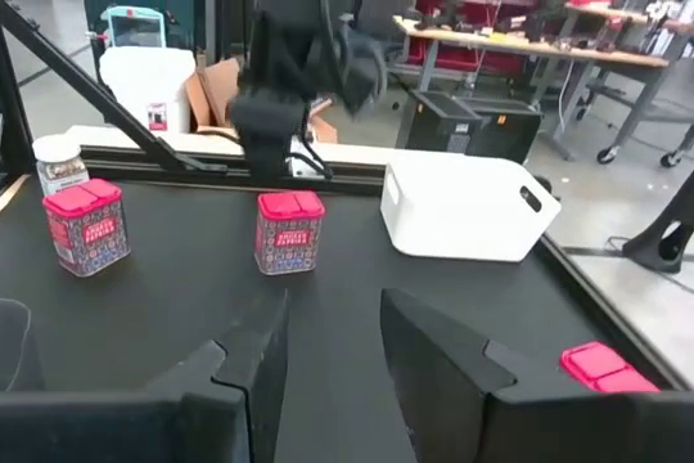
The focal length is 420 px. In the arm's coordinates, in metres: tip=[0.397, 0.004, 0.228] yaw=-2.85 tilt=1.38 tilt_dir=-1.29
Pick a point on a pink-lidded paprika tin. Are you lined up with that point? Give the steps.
Pink-lidded paprika tin: pixel (84, 207)
Going straight down, the gripper lands: below the picture
Error right in the picture ~ -0.204 m
Error up in the picture ~ 0.270 m
Picture right, in the arm's axes = (cos(yaw), sin(yaw)) = (cos(-2.85), sin(-2.85)) = (-0.958, -0.287)
Picture up, in the arm's axes = (-sin(yaw), cos(yaw)) = (0.287, -0.958)
Move = error right * picture right + error up * picture up = -0.204 * (-0.958, -0.287) + 0.270 * (0.287, -0.958) = (0.273, -0.200) m
New position = tip + move = (0.397, 0.004) + (0.273, -0.200) = (0.670, -0.196) m
Distance to move = sqrt(0.273**2 + (-0.200)**2) = 0.338 m
Lined up (within 0.02 m)? 0.338 >= 0.02, so no
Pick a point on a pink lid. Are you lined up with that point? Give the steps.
Pink lid: pixel (289, 205)
Going straight down, the gripper lands: below the picture
Error right in the picture ~ -0.004 m
Error up in the picture ~ 0.306 m
Picture right, in the arm's axes = (cos(yaw), sin(yaw)) = (cos(-2.85), sin(-2.85)) = (-0.958, -0.287)
Picture up, in the arm's axes = (-sin(yaw), cos(yaw)) = (0.287, -0.958)
Move = error right * picture right + error up * picture up = -0.004 * (-0.958, -0.287) + 0.306 * (0.287, -0.958) = (0.092, -0.292) m
New position = tip + move = (0.397, 0.004) + (0.092, -0.292) = (0.489, -0.288) m
Distance to move = sqrt(0.092**2 + (-0.292)**2) = 0.306 m
Lined up (within 0.02 m)? 0.306 >= 0.02, so no
